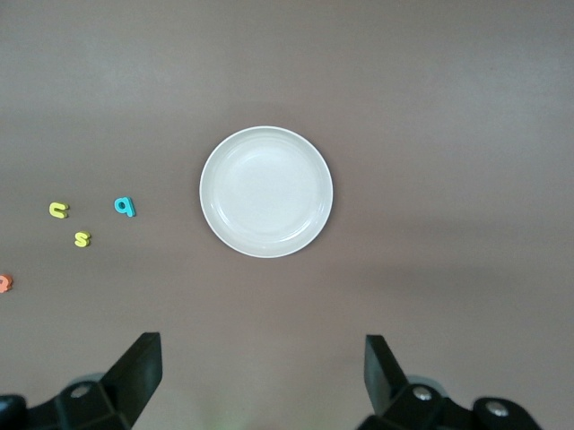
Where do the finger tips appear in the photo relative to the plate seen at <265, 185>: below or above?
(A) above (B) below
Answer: (B) below
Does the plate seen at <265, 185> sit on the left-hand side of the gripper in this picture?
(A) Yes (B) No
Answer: (A) Yes
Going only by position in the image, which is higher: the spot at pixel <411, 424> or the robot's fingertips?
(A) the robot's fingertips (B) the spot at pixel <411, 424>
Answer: (A) the robot's fingertips
